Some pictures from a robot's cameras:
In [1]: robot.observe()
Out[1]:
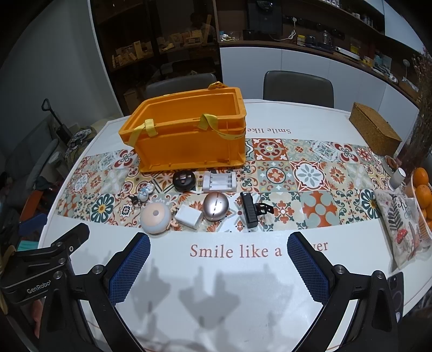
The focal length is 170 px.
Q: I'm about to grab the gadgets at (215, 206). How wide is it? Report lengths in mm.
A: 51 millimeters
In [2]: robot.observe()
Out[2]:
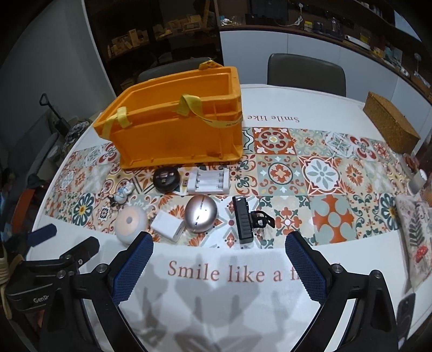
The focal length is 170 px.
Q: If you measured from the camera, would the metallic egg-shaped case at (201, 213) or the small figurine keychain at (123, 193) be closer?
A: the metallic egg-shaped case
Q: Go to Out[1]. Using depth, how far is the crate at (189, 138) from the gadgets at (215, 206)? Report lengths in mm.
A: 156 millimeters
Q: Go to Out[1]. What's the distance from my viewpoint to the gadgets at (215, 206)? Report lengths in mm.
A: 320 millimeters
